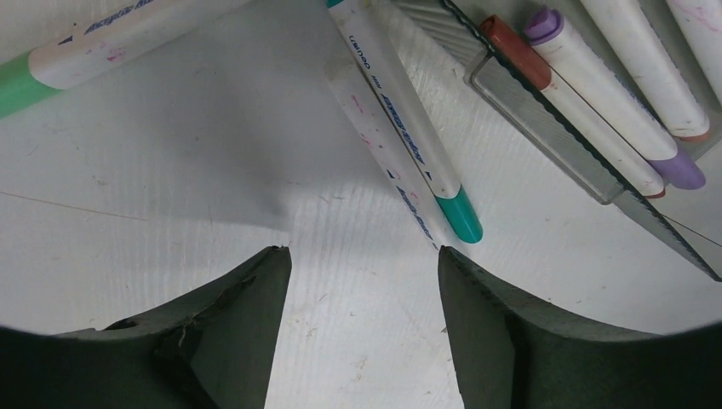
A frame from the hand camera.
Query: When the plain white marker at pixel (670,91) is spotted after the teal-capped marker at pixel (367,40) during a straight side-to-side glance across the photo, toward which side, left or right, is the glance moving? Answer in JSON.
Result: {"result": "right"}
Query: From the camera's view, which side of the plain white marker at pixel (670,91) should you push, right or left, to slide it toward the teal-capped marker at pixel (367,40)? Answer in JSON.
Result: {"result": "right"}
